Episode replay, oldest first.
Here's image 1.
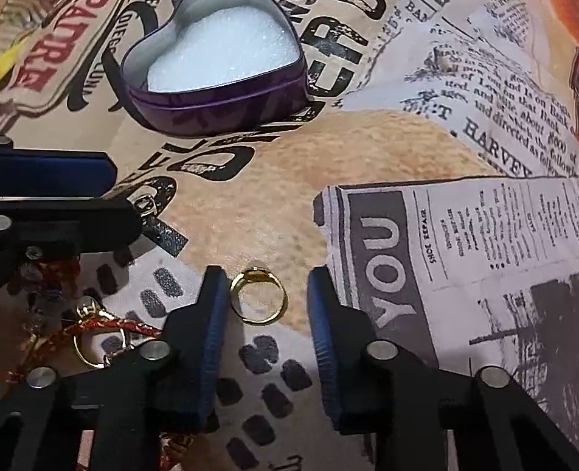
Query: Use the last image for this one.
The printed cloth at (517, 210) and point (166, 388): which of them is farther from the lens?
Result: The printed cloth at (517, 210)
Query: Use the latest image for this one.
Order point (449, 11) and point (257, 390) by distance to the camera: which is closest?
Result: Point (257, 390)
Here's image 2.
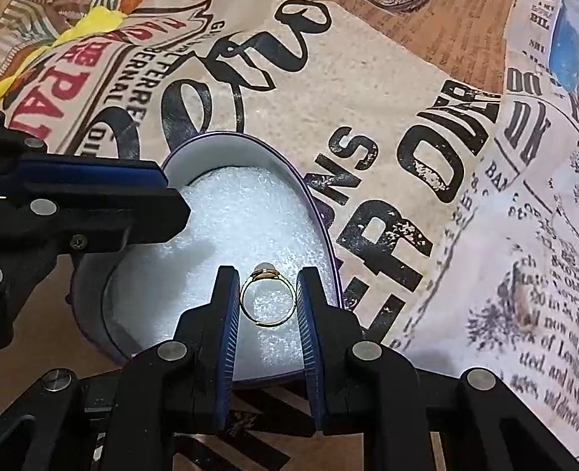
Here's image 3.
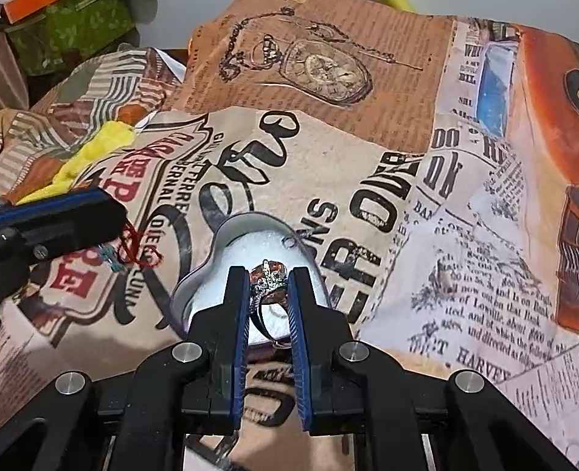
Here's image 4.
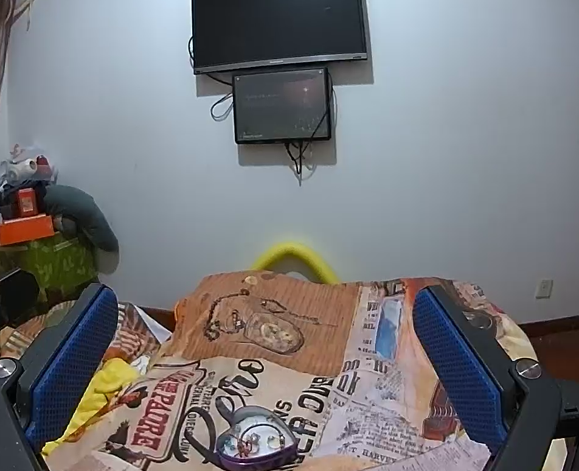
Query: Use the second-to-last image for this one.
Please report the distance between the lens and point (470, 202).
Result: 324 millimeters
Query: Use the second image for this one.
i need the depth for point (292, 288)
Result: 135 millimeters
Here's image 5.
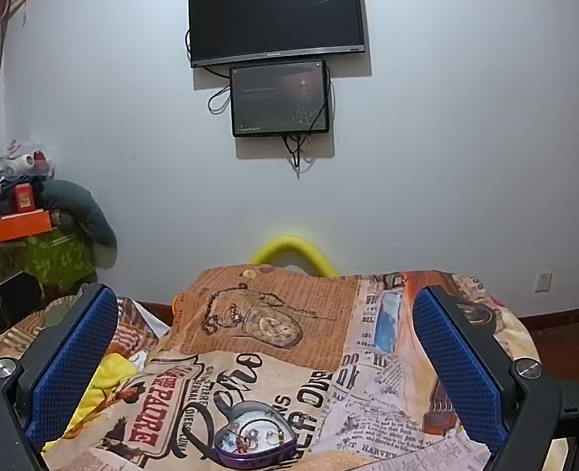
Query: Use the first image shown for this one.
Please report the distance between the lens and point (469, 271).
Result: 140 millimeters
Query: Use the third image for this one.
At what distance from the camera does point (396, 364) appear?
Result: 80 millimeters
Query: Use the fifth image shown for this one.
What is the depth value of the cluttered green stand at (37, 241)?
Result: 1415 millimeters
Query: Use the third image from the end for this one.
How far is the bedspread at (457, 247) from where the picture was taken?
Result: 280 millimeters
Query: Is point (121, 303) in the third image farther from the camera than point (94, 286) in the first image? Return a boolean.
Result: True
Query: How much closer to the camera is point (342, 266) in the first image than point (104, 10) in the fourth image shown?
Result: 1389 millimeters
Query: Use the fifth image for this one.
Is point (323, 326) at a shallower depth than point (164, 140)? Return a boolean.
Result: True
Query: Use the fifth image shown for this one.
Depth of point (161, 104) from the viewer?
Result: 1586 millimeters
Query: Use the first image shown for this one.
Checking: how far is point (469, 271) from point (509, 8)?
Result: 282 millimeters
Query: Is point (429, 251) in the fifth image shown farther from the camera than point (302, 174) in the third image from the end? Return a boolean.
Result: True
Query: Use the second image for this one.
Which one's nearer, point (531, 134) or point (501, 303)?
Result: Point (501, 303)
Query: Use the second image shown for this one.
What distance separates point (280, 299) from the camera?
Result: 135 millimeters
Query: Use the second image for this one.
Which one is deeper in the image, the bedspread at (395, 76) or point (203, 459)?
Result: The bedspread at (395, 76)
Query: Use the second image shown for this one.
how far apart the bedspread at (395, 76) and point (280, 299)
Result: 161 millimeters
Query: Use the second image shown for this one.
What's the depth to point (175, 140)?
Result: 182 millimeters
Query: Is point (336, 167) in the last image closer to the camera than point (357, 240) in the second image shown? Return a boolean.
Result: False
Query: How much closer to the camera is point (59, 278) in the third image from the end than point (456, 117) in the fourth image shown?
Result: 1138 millimeters
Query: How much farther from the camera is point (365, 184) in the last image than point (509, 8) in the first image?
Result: 1279 millimeters
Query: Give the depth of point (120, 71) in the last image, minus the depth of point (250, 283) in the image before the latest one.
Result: 608 millimeters
